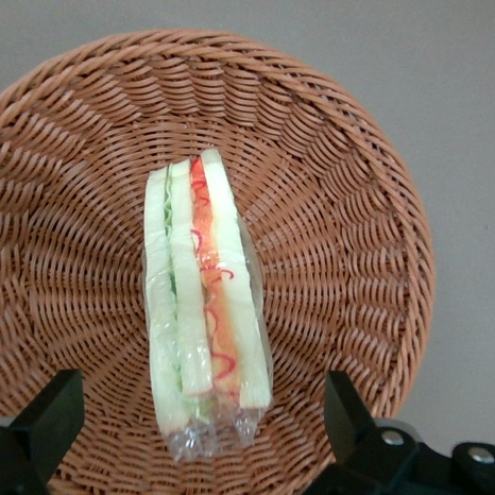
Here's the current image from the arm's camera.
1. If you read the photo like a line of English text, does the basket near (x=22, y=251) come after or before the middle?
Before
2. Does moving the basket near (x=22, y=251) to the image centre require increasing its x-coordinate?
Yes
